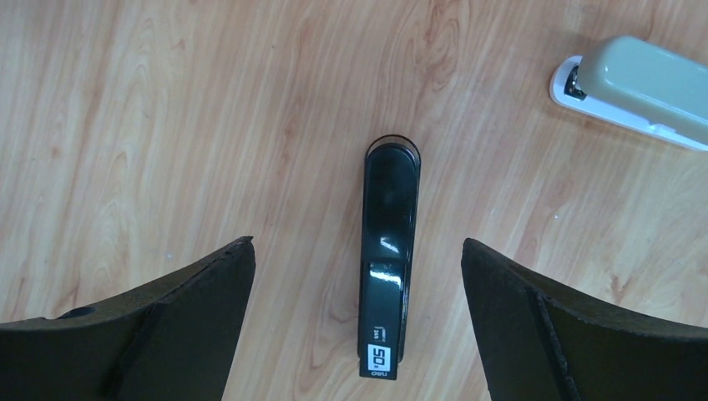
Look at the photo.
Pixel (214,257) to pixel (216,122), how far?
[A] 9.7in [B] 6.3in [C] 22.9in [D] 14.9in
B
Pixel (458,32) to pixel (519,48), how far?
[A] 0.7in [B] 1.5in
B
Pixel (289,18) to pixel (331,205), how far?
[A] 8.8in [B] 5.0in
B
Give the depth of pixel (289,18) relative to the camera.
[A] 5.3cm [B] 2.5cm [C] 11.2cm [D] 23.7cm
D
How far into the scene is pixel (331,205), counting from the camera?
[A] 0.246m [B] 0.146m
A
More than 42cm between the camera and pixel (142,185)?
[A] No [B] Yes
A
